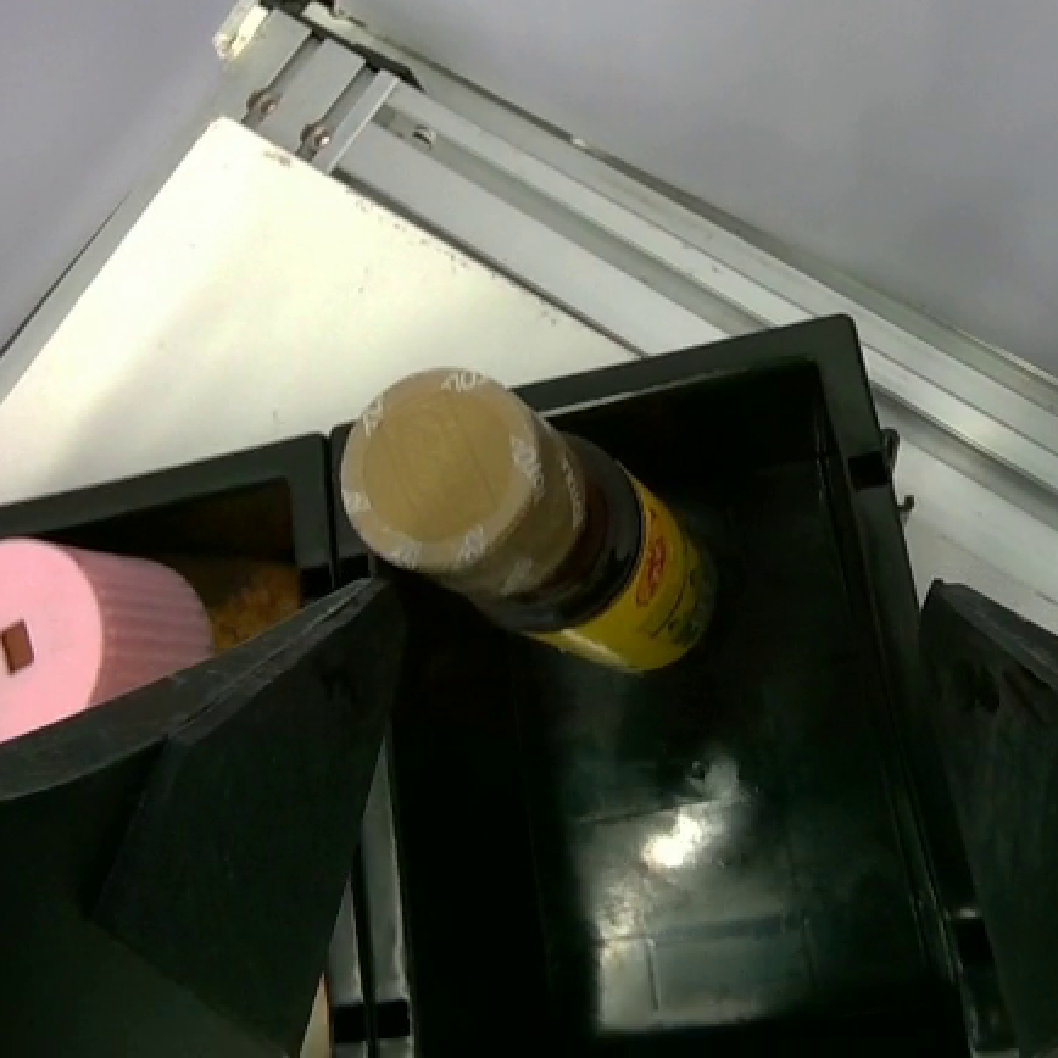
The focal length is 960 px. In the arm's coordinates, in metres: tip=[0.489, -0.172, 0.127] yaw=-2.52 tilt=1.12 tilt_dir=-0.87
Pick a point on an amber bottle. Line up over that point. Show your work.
Amber bottle: pixel (530, 522)
Spot straight below the gripper: (742, 657)
Gap right in the picture ≈ -0.011 m
Gap up in the picture ≈ 0.007 m
Picture right, in the arm's axes = (cos(yaw), sin(yaw)) = (cos(-2.52), sin(-2.52)) = (-0.813, -0.582)
Picture up, in the arm's axes = (-sin(yaw), cos(yaw)) = (0.582, -0.813)
Move = gap right × picture right + gap up × picture up = -0.011 × (-0.813, -0.582) + 0.007 × (0.582, -0.813) = (0.013, 0.001) m
Goal = tip + move = (0.489, -0.172) + (0.013, 0.001) = (0.502, -0.171) m
Distance to move = √(0.013² + 0.001²) = 0.013 m
Lined up before moving (within 0.02 m)? 0.013 < 0.02, so yes
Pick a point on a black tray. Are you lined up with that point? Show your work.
Black tray: pixel (847, 410)
Spot straight below the gripper: (742, 657)
Gap right in the picture ≈ 0.031 m
Gap up in the picture ≈ 0.044 m
Picture right, in the arm's axes = (cos(yaw), sin(yaw)) = (cos(-2.52), sin(-2.52)) = (-0.813, -0.582)
Picture up, in the arm's axes = (-sin(yaw), cos(yaw)) = (0.582, -0.813)
Move = gap right × picture right + gap up × picture up = 0.031 × (-0.813, -0.582) + 0.044 × (0.582, -0.813) = (0.000, -0.054) m
Goal = tip + move = (0.489, -0.172) + (0.000, -0.054) = (0.489, -0.226) m
Distance to move = √(0.000² + (-0.054)²) = 0.054 m
Lined up (within 0.02 m)? 0.054 ≥ 0.02, so no
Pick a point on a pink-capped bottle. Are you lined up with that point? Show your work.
Pink-capped bottle: pixel (30, 647)
Spot straight below the gripper: (742, 657)
Gap right in the picture ≈ -0.126 m
Gap up in the picture ≈ -0.004 m
Picture right, in the arm's axes = (cos(yaw), sin(yaw)) = (cos(-2.52), sin(-2.52)) = (-0.813, -0.582)
Picture up, in the arm's axes = (-sin(yaw), cos(yaw)) = (0.582, -0.813)
Move = gap right × picture right + gap up × picture up = -0.126 × (-0.813, -0.582) + (-0.004) × (0.582, -0.813) = (0.100, 0.077) m
Goal = tip + move = (0.489, -0.172) + (0.100, 0.077) = (0.589, -0.095) m
Distance to move = √(0.100² + 0.077²) = 0.126 m
Lined up (within 0.02 m)? 0.126 ≥ 0.02, so no
